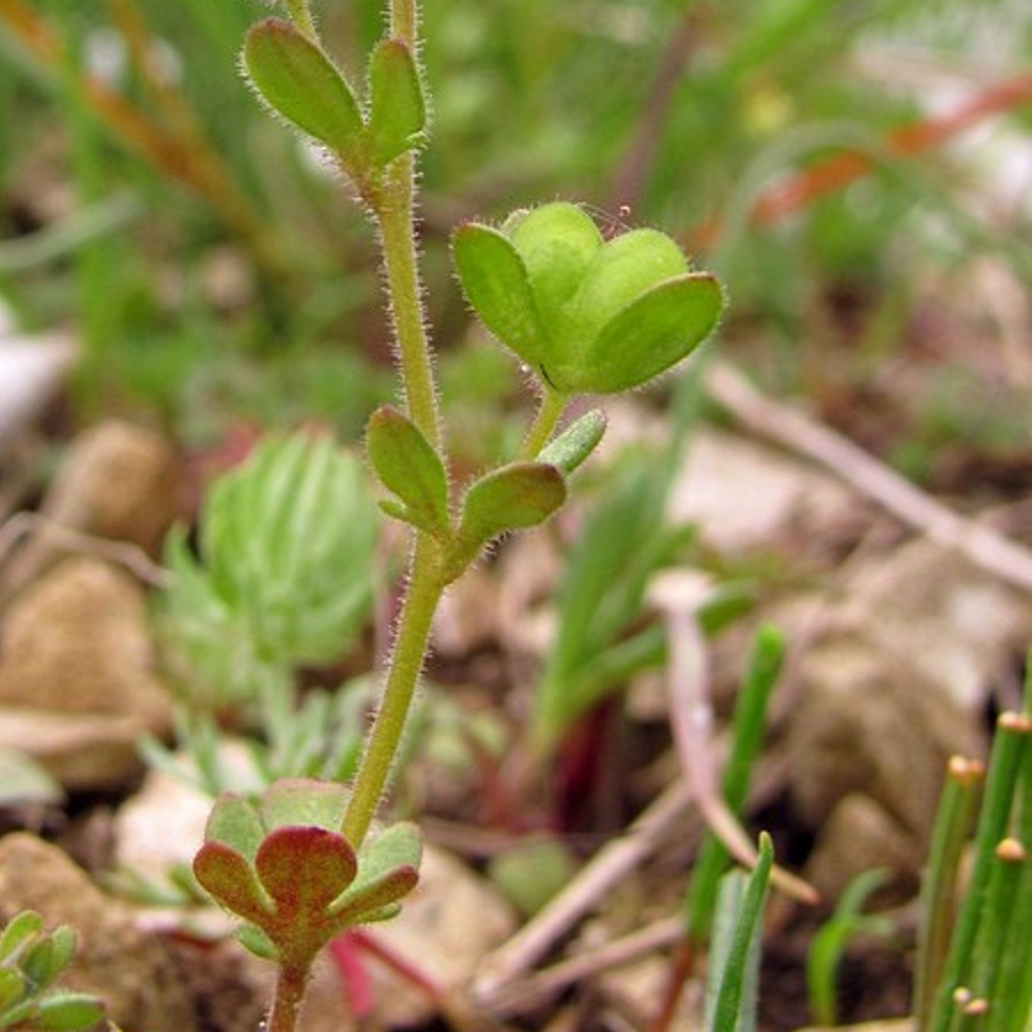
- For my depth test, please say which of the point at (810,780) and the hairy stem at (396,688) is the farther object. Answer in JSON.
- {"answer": "point at (810,780)"}
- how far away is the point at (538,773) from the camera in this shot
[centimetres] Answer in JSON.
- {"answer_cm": 14.7}
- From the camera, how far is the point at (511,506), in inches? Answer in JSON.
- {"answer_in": 3.7}
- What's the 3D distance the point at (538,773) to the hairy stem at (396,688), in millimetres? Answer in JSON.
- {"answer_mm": 51}
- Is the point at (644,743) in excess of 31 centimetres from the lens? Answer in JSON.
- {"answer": false}
